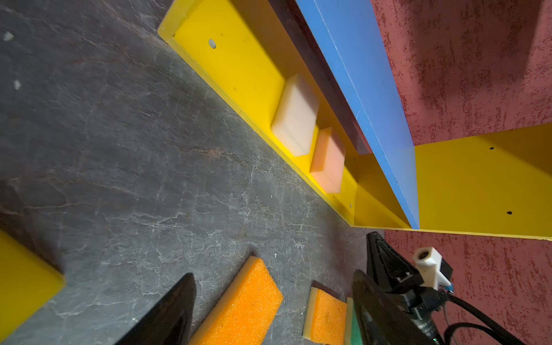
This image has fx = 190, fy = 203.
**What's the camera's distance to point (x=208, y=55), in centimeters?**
about 22.3 centimeters

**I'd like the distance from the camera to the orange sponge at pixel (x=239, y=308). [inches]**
about 8.1 inches

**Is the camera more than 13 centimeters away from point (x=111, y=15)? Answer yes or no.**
yes

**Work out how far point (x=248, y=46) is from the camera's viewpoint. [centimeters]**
about 27.3 centimeters

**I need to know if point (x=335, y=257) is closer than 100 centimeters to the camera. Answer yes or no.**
yes

